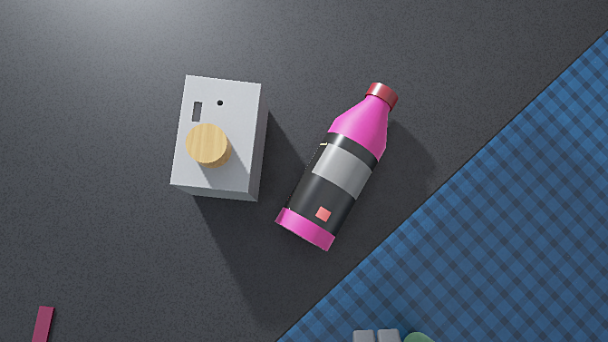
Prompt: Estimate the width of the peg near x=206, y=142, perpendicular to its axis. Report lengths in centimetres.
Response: 3.2

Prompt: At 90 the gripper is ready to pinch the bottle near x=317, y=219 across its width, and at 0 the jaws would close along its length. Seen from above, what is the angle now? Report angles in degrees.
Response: 58

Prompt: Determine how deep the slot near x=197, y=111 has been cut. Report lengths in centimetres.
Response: 0.5

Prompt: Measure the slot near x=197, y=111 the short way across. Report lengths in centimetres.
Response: 0.7

